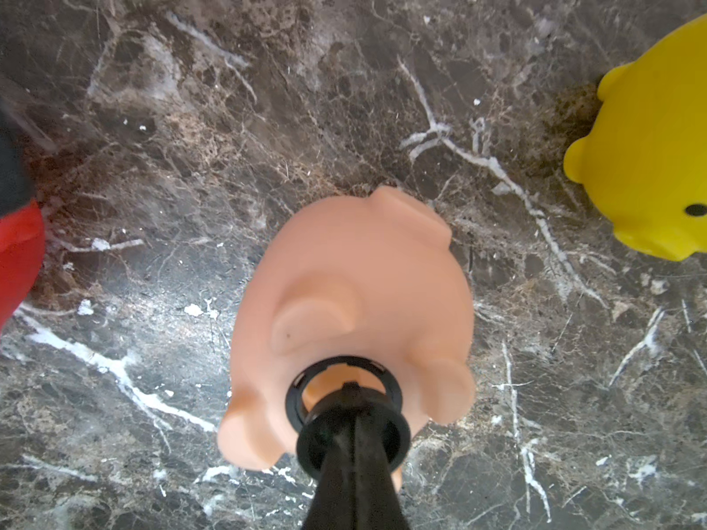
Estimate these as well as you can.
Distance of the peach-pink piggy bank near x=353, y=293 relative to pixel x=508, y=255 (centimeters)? 16.2cm.
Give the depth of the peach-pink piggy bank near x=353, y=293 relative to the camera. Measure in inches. 3.8in.
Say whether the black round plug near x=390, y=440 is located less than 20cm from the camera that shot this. Yes.
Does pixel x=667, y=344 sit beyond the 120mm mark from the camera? Yes.
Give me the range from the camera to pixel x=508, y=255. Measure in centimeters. 21.2cm.
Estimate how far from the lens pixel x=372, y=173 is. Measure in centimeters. 19.1cm.
